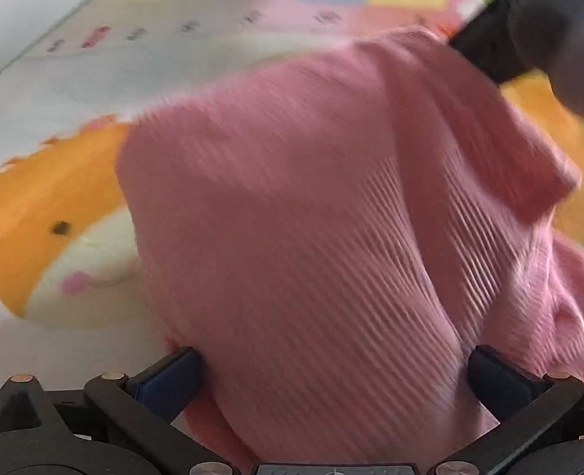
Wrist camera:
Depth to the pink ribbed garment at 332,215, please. Approximately 0.128 m.
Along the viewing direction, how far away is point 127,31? Depth: 0.553 m.
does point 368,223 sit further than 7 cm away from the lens Yes
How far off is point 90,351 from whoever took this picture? That's 0.173 m.
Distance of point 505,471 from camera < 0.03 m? No
